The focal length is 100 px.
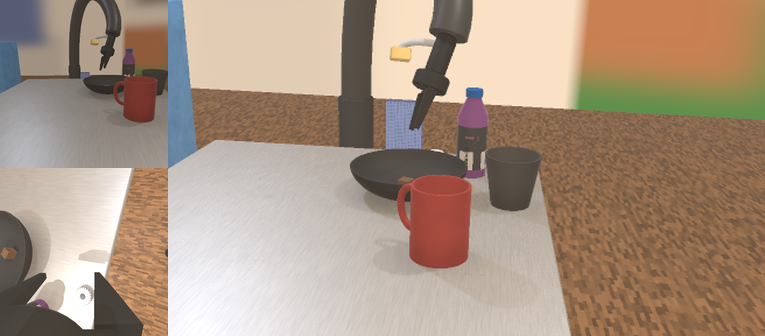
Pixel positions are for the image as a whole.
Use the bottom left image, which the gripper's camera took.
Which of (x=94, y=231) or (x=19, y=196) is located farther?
(x=19, y=196)

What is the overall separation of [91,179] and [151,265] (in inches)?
35.63

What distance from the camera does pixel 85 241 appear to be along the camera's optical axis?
0.189m

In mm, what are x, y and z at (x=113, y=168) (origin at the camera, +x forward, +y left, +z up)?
(178, -59, 162)

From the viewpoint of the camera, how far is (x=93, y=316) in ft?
0.558

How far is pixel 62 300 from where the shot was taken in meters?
0.198

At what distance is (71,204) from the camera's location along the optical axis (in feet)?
0.690

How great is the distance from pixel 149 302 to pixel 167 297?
0.153m

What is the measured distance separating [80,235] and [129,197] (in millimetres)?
1036

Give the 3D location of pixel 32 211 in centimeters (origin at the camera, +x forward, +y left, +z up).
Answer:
(25.5, 12.5, 10.1)

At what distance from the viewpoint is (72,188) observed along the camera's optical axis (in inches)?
8.37

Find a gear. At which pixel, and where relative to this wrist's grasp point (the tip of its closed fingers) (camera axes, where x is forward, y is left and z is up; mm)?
[81,298], offset (41, -14, -52)

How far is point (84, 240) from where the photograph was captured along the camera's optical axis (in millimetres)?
190

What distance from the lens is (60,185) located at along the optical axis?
0.228m

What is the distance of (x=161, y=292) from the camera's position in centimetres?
75.9

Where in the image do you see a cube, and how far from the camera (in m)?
[8, 253], 0.242 m

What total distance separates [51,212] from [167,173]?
1234 mm

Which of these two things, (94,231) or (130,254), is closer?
(94,231)
